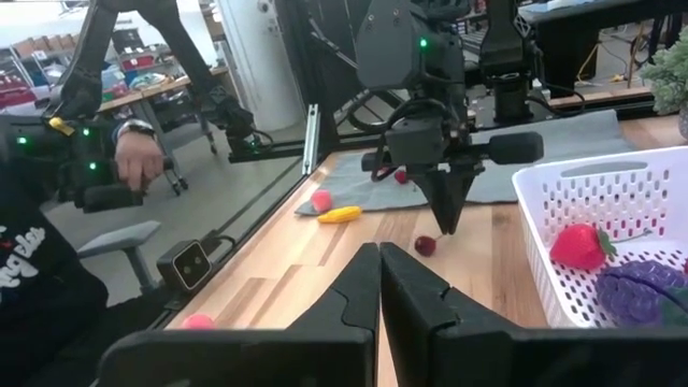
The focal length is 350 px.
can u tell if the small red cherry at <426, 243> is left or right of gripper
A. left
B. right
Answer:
B.
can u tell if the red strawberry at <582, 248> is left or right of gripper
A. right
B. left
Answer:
A.
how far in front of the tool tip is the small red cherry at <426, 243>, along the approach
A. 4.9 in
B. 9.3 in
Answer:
B.
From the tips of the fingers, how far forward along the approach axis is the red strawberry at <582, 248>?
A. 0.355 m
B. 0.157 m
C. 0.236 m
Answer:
B.
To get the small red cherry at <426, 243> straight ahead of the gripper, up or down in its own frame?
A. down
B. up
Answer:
A.
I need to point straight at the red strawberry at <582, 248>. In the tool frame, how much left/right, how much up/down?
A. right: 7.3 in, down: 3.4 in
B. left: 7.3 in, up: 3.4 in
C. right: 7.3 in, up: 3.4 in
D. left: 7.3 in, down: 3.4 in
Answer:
A.
